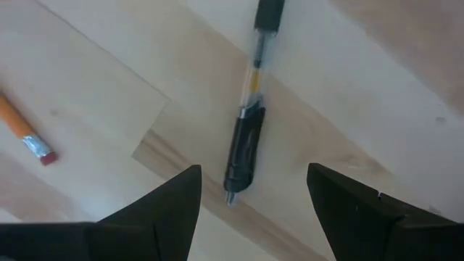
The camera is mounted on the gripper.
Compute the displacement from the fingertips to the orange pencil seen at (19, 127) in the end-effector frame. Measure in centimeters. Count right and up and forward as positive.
-13.2, 1.1, 3.0
